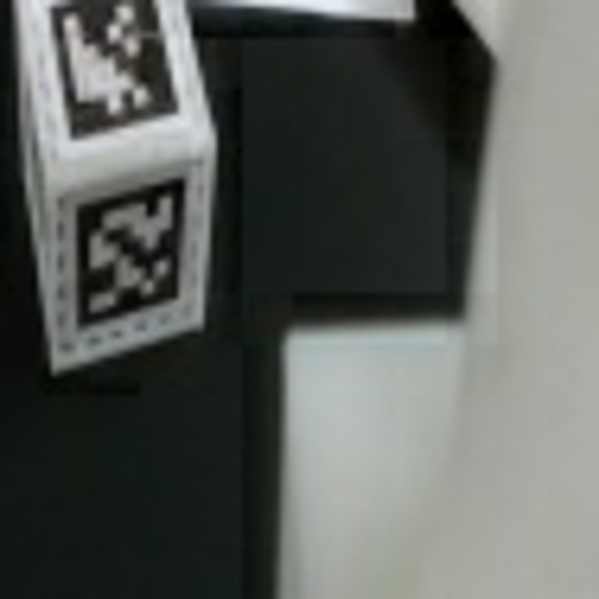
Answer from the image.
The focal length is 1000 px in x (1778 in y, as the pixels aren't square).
1. How far does point (111, 238) lie from the point of view of this shot? Reply in plain English.
It's 181 mm away.
2. How far does point (60, 219) lie from the point of view of this shot? Reply in plain English.
It's 174 mm away.
3. How far does point (187, 353) lie from the point of view of this shot? Reply in plain English.
It's 198 mm away.
4. How far does point (86, 538) lie from the point of view of this shot? Reply in plain English.
It's 179 mm away.
5. How far does point (493, 92) lie from the point of view of this shot? Reply in plain English.
It's 239 mm away.
6. How far does point (92, 563) lie from the point of view of this shot? Reply in plain English.
It's 177 mm away.
7. Camera distance of point (41, 251)? Reply in plain English.
Depth: 192 mm.
8. How far apart, point to point, are point (86, 538) and point (41, 251)? Reply in plain English.
34 mm
